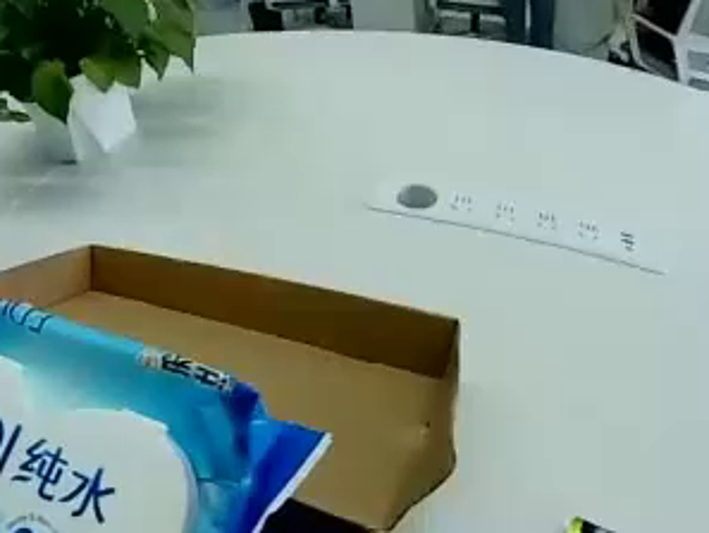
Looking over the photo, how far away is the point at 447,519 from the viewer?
25.6 cm

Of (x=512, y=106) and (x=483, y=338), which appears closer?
(x=483, y=338)

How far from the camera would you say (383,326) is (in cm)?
31.9

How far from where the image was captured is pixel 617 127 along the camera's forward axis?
618 millimetres

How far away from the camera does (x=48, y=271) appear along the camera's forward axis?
0.337 metres

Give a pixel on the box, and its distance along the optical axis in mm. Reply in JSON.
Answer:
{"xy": [364, 345], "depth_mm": 325}

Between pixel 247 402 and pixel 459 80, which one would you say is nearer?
pixel 247 402

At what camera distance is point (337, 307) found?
0.326 meters

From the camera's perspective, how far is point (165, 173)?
0.566 metres

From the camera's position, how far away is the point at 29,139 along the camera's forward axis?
0.737 m

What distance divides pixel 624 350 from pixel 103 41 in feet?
2.062

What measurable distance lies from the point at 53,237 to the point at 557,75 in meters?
0.793

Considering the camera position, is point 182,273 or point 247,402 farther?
point 182,273

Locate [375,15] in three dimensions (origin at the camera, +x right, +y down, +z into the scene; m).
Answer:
(0.214, -1.536, 2.841)

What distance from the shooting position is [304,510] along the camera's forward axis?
0.597 ft

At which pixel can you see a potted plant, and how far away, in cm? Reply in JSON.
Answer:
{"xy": [65, 22], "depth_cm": 48.0}

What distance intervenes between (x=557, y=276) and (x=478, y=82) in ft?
1.416

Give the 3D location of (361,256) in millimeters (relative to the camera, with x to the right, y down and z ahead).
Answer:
(6, -8, 429)

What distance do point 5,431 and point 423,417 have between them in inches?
8.15
